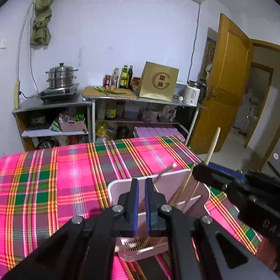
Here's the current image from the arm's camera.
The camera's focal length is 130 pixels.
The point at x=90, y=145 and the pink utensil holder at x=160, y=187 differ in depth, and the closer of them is the pink utensil holder at x=160, y=187.
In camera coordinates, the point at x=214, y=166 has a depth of 11.7 cm.
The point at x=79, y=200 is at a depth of 26.5 cm.
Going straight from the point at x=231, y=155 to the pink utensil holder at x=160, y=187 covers 238.7 cm.
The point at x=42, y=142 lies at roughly 108.8 cm from the camera.
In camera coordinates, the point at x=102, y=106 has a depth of 129.0 cm.
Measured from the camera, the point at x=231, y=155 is 196.0 cm away.
